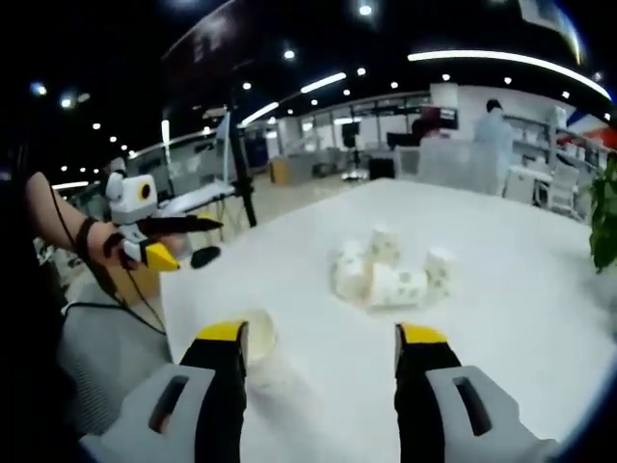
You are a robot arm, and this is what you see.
Looking through the camera, the single cup at x=256, y=337 is about 158 millimetres away.
The distance of the single cup at x=256, y=337 from pixel x=340, y=394 is about 118 millimetres.
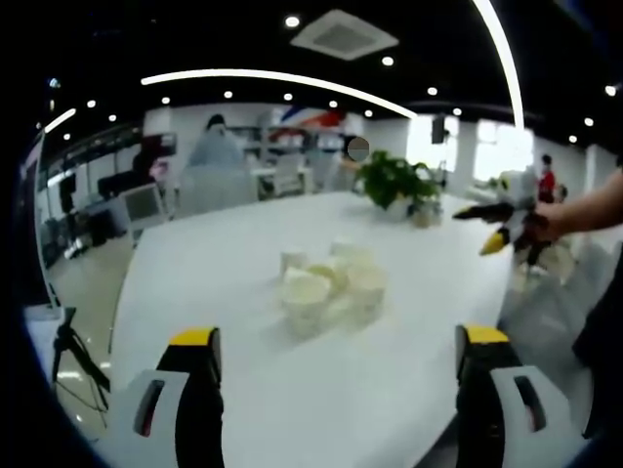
Looking through the camera, the paper cups at x=325, y=285 is about 319 millimetres away.
The distance of pixel x=471, y=238 from the white table at x=224, y=254 is about 934 millimetres.
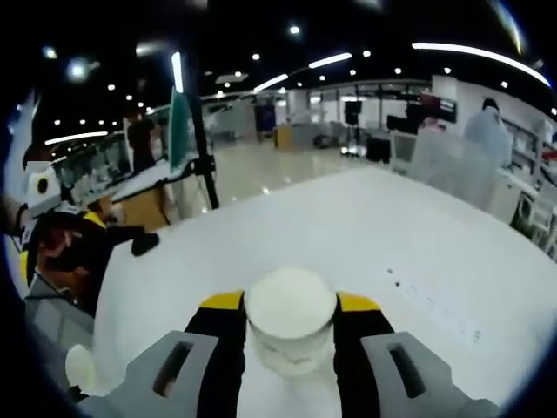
Looking through the camera, the paper cup at x=290, y=315 is about 83 millimetres away.
The distance of the paper cup at x=290, y=315 from pixel x=131, y=216 is about 2040 millimetres.
